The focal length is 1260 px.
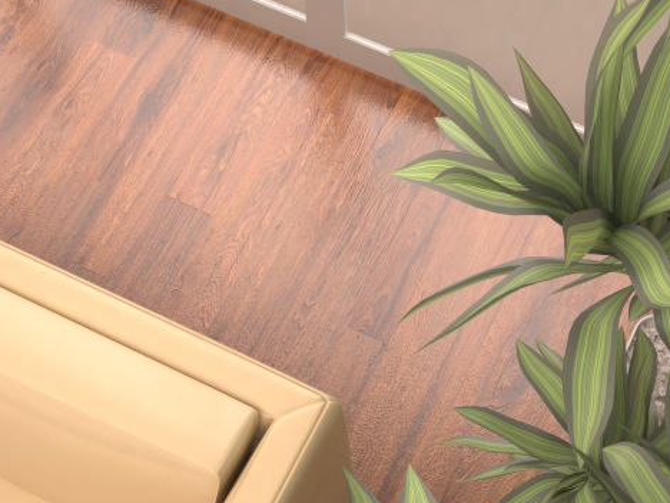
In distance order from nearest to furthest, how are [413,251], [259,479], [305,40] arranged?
[259,479] < [413,251] < [305,40]

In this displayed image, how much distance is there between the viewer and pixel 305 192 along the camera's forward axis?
295cm

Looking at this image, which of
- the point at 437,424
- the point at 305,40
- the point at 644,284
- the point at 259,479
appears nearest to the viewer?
the point at 644,284

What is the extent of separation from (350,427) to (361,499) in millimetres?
1743

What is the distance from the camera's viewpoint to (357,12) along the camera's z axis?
2.87 metres

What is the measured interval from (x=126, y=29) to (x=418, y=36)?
30.6 inches

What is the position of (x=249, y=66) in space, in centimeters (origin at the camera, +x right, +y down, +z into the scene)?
(-21, -45, 310)

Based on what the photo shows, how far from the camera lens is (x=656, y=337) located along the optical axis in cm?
246

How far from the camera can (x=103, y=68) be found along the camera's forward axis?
311 centimetres

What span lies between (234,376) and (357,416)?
838mm

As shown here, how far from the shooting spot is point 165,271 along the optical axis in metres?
2.87

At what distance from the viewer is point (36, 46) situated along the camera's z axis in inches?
124

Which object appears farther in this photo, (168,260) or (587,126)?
(168,260)

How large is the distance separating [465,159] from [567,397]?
0.30 meters

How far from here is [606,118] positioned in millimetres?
1400

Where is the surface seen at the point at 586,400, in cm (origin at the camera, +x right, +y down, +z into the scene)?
(29, 17, 144)

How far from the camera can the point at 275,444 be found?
1.87 m

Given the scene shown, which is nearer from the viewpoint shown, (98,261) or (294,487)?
(294,487)

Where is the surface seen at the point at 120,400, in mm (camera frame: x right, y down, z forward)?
(-316, 220, 1867)

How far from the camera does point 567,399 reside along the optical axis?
1.43m

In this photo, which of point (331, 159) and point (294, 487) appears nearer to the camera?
point (294, 487)

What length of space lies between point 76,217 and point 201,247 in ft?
1.00

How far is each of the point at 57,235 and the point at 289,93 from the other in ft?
2.12
